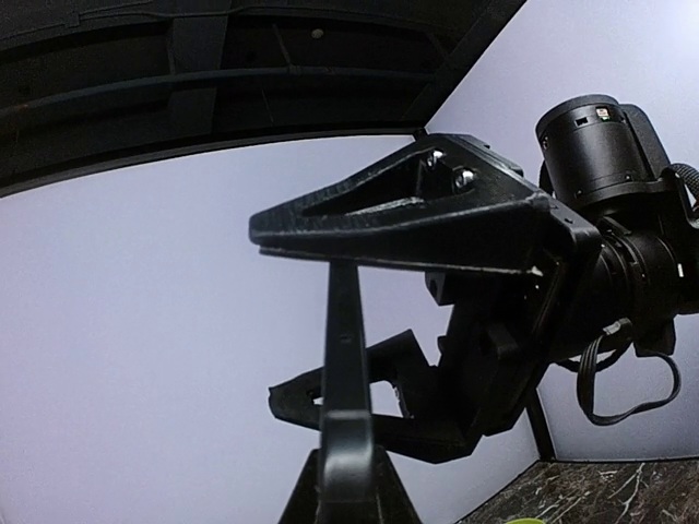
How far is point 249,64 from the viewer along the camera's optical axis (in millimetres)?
2483

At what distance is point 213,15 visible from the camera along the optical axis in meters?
1.713

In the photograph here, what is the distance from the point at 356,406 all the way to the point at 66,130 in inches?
130.72

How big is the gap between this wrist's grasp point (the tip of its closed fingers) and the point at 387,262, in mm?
55

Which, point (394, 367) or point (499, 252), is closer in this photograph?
point (499, 252)

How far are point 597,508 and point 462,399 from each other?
0.618 m

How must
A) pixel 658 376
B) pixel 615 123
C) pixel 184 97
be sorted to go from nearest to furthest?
pixel 615 123, pixel 658 376, pixel 184 97

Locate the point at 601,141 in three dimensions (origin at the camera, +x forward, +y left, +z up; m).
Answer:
(0.148, -0.129, 0.060)

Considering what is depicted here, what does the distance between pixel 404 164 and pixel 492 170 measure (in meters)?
0.032

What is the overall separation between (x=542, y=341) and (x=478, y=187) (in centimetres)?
6.3

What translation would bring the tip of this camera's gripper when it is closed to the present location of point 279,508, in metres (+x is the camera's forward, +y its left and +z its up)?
(0.481, 0.114, -0.388)

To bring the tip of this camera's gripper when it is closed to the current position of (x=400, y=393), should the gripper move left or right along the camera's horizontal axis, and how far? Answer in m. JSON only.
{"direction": "right", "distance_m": 0.025}

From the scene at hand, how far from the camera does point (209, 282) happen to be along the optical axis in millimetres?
685

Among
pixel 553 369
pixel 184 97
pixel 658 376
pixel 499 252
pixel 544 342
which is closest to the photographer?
pixel 499 252

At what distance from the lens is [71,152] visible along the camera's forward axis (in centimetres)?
233.0

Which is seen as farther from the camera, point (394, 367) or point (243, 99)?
point (243, 99)

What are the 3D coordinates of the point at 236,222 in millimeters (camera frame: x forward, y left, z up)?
(747, 213, 85)

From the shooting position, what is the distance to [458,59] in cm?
265.6

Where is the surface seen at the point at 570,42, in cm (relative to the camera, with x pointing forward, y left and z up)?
(53.6, -44.0, 42.4)

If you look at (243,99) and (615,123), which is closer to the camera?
(615,123)

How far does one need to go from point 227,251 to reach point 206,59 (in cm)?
188.7

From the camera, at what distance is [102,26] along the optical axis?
148.3 centimetres

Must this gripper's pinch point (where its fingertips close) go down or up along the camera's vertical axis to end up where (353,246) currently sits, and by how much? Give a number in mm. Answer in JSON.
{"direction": "up", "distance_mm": 58}

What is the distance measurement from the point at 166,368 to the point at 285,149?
1.815 feet

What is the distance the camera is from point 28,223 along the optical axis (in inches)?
22.83

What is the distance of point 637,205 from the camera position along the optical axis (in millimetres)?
145

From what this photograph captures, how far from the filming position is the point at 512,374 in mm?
119
